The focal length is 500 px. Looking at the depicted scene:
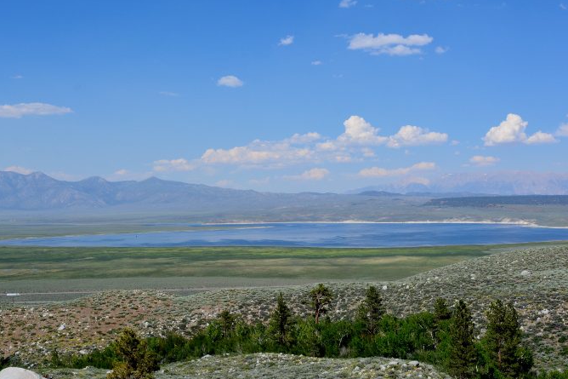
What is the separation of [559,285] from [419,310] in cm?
1233

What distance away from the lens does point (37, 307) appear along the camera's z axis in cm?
5174

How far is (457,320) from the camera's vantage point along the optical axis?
26.2 meters

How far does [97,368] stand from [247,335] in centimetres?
1195

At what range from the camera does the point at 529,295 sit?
3972 cm

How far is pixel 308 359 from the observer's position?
29.2 m

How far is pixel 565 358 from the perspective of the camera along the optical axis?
2928cm

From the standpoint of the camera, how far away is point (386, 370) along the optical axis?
24422 mm

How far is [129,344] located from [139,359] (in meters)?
0.78

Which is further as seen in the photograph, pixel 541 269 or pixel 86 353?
pixel 541 269

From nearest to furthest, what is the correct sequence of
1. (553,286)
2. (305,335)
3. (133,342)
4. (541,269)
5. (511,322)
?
1. (133,342)
2. (511,322)
3. (305,335)
4. (553,286)
5. (541,269)

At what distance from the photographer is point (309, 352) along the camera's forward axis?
33304 millimetres

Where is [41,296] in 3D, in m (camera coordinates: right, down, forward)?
(-37.91, 16.75, 79.43)

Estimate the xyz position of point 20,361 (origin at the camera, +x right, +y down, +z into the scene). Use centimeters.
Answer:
(-2004, 1309, 3884)

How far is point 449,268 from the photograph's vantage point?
67842 mm

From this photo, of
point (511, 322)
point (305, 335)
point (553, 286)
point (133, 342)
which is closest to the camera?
point (133, 342)

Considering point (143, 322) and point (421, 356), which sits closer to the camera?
point (421, 356)

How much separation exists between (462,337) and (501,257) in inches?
1975

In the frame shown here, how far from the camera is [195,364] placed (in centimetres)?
3034

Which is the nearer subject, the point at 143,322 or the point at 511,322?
the point at 511,322

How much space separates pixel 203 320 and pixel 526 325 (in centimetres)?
2719

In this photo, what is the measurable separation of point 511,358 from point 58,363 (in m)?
30.2

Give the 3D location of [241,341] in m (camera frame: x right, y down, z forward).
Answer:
(-3.10, 11.03, 36.49)
